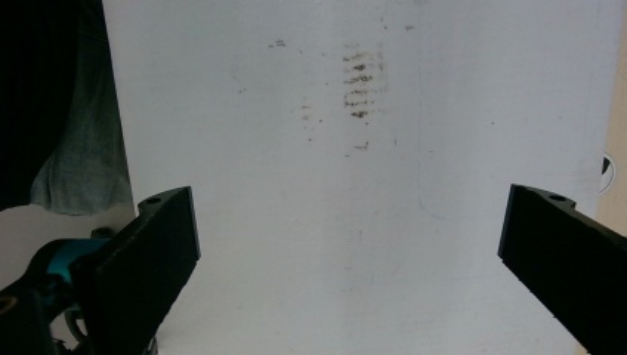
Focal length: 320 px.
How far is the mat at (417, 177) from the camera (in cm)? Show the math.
Actual size ≈ 50.4 cm
Edge pixels: (132, 177), (599, 177)
Apparent size = 599 - 132 = 467 px
Distance from the camera = focal length · actual size / apparent size = 320 · 50.4 / 467 = 34.5 cm
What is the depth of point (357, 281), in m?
0.364
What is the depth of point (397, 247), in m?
0.357
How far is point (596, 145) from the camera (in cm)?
34.5
